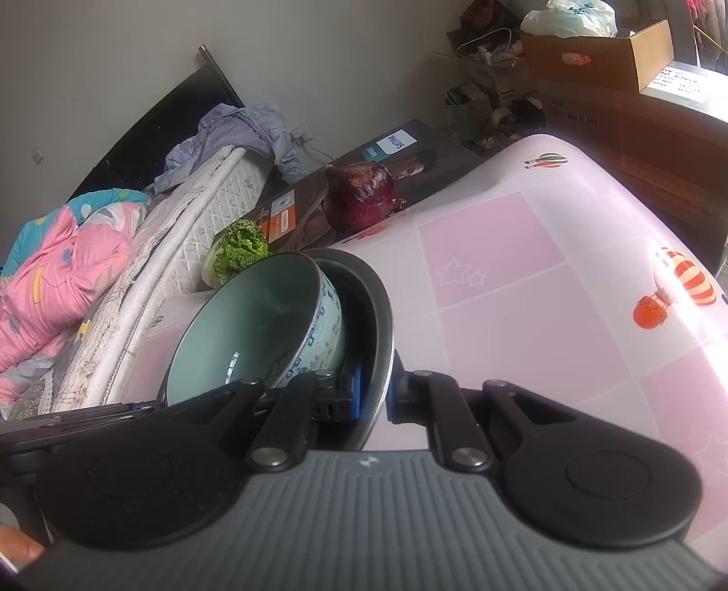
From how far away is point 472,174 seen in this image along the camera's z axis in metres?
0.377

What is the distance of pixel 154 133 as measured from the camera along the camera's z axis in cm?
141.7

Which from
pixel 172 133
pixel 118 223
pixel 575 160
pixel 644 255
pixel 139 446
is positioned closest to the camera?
pixel 139 446

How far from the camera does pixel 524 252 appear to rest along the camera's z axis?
0.232 metres

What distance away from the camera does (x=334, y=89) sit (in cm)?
144.3

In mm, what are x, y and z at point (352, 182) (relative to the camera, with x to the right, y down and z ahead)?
(-19, -115, 401)

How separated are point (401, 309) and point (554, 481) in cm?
20.9

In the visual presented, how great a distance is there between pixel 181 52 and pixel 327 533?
189.2 cm

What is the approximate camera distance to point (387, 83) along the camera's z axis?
143.7 centimetres

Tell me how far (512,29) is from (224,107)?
1309mm

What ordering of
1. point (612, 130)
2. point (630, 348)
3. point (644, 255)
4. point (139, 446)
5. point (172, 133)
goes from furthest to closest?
point (172, 133) → point (612, 130) → point (644, 255) → point (630, 348) → point (139, 446)

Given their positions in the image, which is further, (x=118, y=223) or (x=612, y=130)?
(x=118, y=223)

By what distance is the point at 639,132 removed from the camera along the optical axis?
1.605 feet

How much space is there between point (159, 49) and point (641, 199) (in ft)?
6.721

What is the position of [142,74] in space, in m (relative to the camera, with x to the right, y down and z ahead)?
(-1.183, -1.066, 1.244)

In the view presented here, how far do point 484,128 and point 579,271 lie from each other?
1.257 meters

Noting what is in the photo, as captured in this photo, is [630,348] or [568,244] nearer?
[630,348]

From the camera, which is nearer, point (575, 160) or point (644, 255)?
point (644, 255)

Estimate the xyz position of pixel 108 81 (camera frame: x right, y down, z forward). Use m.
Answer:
(-1.429, -1.086, 1.212)

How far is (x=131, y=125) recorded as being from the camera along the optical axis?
1408 mm

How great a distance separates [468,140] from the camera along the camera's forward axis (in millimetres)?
1338

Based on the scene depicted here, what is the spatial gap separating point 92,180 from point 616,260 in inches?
92.71

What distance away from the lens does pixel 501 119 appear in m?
1.157
